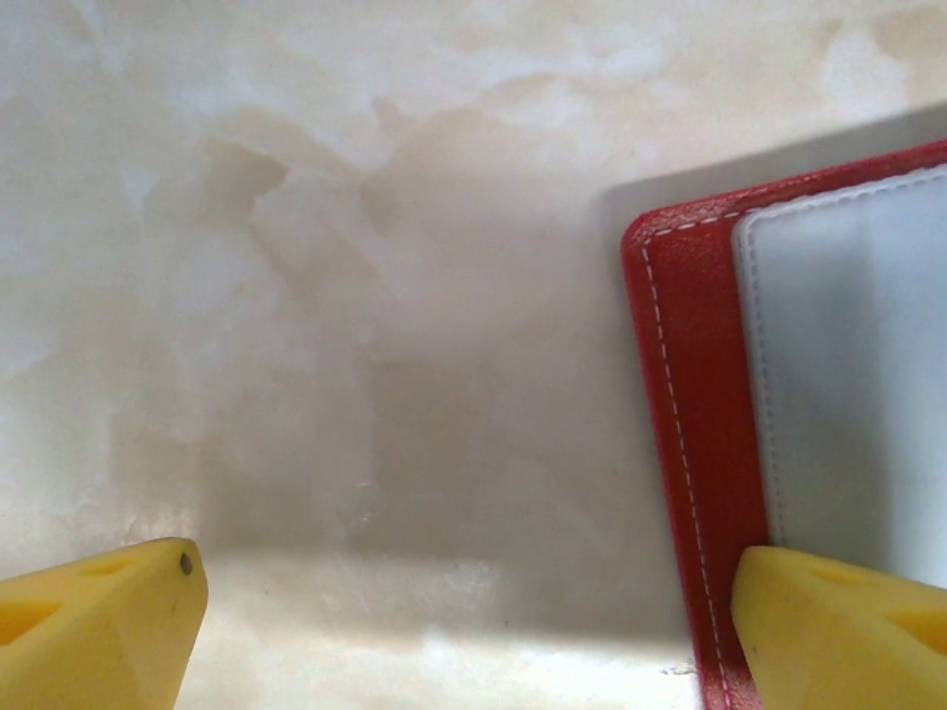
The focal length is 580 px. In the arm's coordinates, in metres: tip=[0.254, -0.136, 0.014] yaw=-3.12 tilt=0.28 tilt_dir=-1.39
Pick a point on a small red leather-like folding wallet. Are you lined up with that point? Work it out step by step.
Small red leather-like folding wallet: at (787, 296)
Spot straight below the gripper: (470, 555)
Error right in the picture ≈ 0.047 m
Error up in the picture ≈ 0.045 m
Picture right, in the arm's axes = (cos(yaw), sin(yaw)) = (cos(-3.12), sin(-3.12)) = (-1.000, -0.022)
Picture up, in the arm's axes = (-sin(yaw), cos(yaw)) = (0.022, -1.000)
Move = error right × picture right + error up × picture up = 0.047 × (-1.000, -0.022) + 0.045 × (0.022, -1.000) = (-0.046, -0.046) m
Goal = tip + move = (0.254, -0.136) + (-0.046, -0.046) = (0.208, -0.182) m
Distance to move = √((-0.046)² + (-0.046)²) = 0.065 m
Lined up (within 0.02 m)? 0.065 ≥ 0.02, so no
